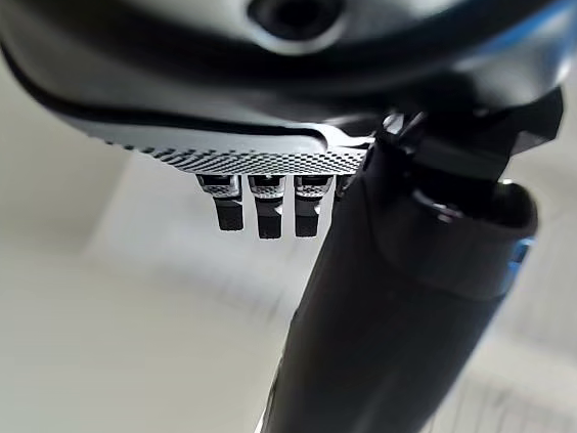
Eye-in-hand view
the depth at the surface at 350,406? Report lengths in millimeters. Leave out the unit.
79
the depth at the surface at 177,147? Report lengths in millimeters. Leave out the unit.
75
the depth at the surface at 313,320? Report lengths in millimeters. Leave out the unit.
79
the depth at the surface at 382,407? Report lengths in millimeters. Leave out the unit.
77
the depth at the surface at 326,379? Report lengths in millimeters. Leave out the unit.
78
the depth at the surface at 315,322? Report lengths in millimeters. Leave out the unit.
78
